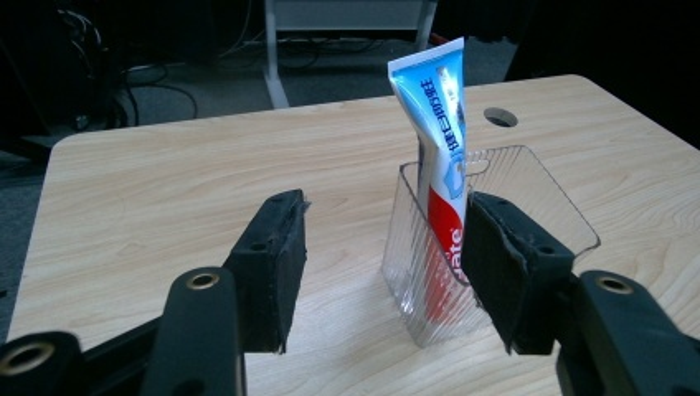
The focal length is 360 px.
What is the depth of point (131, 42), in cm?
162.5
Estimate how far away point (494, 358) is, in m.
0.28
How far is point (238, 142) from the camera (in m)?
0.41
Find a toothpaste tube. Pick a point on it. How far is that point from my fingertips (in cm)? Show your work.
Where the fingertips would meet: pixel (380, 222), depth ≈ 11.4 cm
Toothpaste tube: pixel (426, 78), depth ≈ 19.8 cm
Forward = object depth − fingertip depth = 19.8 − 11.4 = 8.4 cm
Right of the fingertips ≈ 3.3 cm
Down from the fingertips ≈ -7.4 cm
Total distance = √(forward² + right² + down²) = √(8.4² + 3.3² + (-7.4)²) = 11.7 cm
